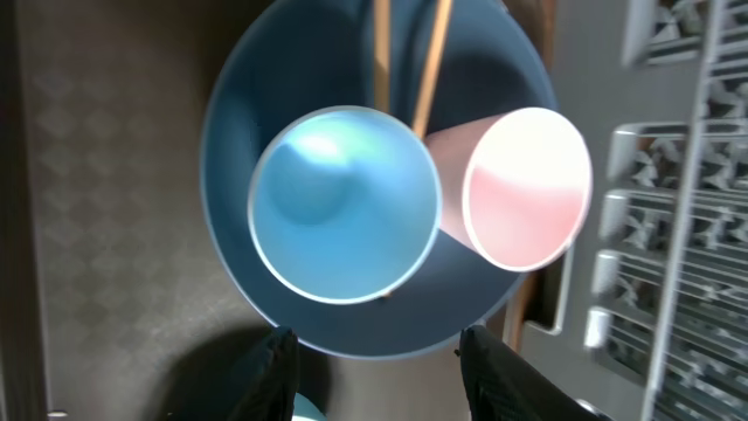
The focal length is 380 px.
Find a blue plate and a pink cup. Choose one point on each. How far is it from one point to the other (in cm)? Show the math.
Blue plate: at (297, 69), depth: about 20.6 cm
Pink cup: at (510, 157), depth: about 21.7 cm
Offset across the image: about 12.8 cm
Depth offset = 21.7 - 20.6 = 1.1 cm
Total distance = sqrt(offset across the image^2 + depth offset^2) = sqrt(12.8^2 + 1.1^2) = 12.8 cm
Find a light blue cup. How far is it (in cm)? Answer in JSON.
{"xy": [344, 209], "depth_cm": 22.4}
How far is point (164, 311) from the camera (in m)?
0.208
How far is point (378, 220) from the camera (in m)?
0.196
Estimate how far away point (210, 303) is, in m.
0.217
